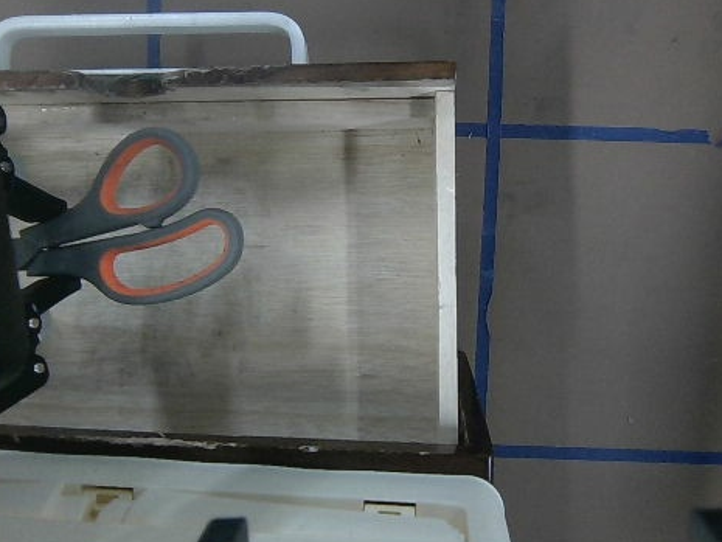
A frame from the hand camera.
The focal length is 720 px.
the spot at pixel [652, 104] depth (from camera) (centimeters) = 49.4
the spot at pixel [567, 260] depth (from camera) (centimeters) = 51.4
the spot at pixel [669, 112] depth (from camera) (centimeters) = 49.3
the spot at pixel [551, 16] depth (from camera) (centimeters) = 49.2
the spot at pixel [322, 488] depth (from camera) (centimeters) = 31.3
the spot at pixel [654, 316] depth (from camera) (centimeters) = 51.4
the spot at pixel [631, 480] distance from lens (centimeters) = 53.2
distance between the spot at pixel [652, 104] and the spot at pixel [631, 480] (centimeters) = 28.0
